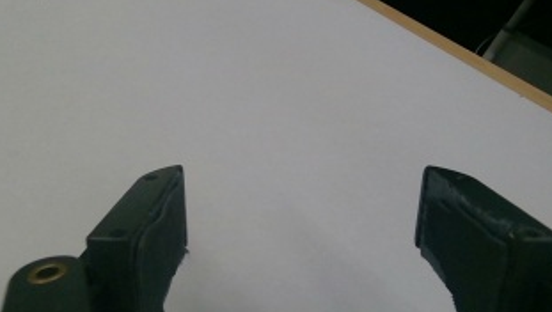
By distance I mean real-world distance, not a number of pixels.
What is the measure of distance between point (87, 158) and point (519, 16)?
1.633 metres

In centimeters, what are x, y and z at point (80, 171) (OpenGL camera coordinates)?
(-8.7, -0.7, -16.9)

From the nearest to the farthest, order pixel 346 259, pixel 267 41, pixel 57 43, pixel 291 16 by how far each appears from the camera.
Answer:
pixel 346 259, pixel 57 43, pixel 267 41, pixel 291 16

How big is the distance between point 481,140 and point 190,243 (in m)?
0.222

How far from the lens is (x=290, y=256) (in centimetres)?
16.6

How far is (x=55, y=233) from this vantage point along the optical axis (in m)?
0.145

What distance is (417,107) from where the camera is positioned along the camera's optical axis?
28.8 cm

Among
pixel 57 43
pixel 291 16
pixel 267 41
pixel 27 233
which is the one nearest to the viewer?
pixel 27 233

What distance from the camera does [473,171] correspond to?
24.8 centimetres

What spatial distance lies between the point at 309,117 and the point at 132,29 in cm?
13.7

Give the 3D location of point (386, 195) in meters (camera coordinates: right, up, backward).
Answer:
(0.060, -0.022, -0.210)

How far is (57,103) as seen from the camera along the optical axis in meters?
0.195

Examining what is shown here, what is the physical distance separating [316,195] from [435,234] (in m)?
0.106

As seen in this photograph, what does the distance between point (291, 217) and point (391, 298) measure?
0.056 metres

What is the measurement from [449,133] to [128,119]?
0.212 metres

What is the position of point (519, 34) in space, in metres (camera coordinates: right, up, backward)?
(0.889, 0.444, -1.430)

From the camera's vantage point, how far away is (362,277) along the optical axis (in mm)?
168

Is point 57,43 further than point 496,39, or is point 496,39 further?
point 496,39

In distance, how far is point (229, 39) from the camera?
0.287m

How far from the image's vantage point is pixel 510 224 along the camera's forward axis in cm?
7.1

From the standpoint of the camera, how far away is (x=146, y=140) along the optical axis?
192 millimetres

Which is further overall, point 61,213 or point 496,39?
point 496,39
